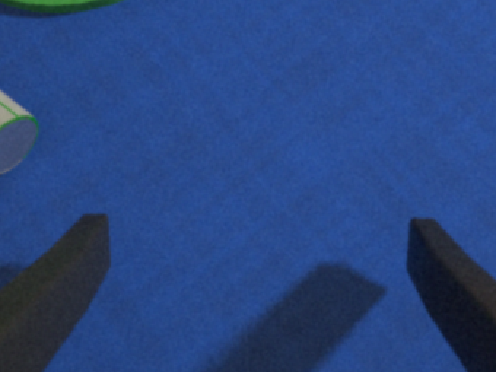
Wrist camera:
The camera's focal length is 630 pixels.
**What distance is the spot at pixel (5, 169) from the robot's fingertips? Answer in a sentence.**
The spot at pixel (5, 169) lies roughly 6.9cm from the fingertips.

**Tell me how the hand must move, in its own frame, to be at the spot at pixel (228, 86). Answer in a sentence.**
The move that takes the tool tip to the spot at pixel (228, 86), in its own frame, is 0.9cm left, 3.0cm up and 3.7cm forward.

**How far must I translate sideways so my jaws align with the spot at pixel (349, 251)? Answer in a sentence.**
The sideways correction needed to align the end effector with the spot at pixel (349, 251) is 2.2cm right.

**Along the tool's pointing axis, how far past the tip is the spot at pixel (349, 251)? Answer in a sentence.**
Along the tool axis, the spot at pixel (349, 251) sits beyond the tool tip by 0.9cm.

**I'd like to know the vertical offset, gripper frame, from my fingers' line to the spot at pixel (349, 251). Answer in a sentence.**
Looking through the wrist camera, the vertical separation between the gripper's forward line and the spot at pixel (349, 251) is 0.6cm down.

